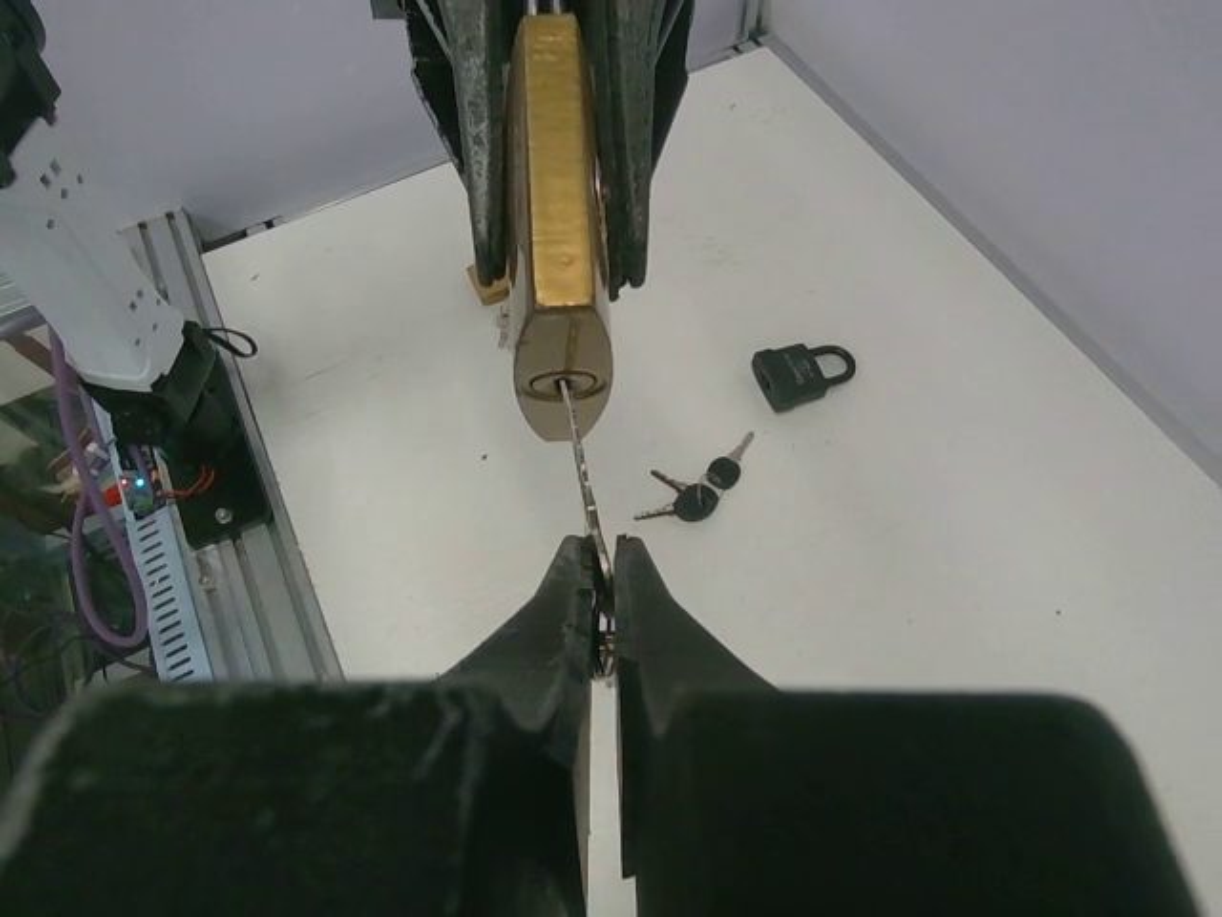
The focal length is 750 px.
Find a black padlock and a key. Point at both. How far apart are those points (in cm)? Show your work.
Black padlock: at (791, 377), depth ≈ 64.7 cm
Key: at (722, 472), depth ≈ 62.6 cm
Gap across the image ≈ 10.4 cm
Depth gap = 64.7 − 62.6 = 2.1 cm
Straight-line distance = √(gap across the image² + depth gap²) = √(10.4² + 2.1²) = 10.6 cm
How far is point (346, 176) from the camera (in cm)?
87.5
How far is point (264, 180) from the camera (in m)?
0.830
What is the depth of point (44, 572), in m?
1.107
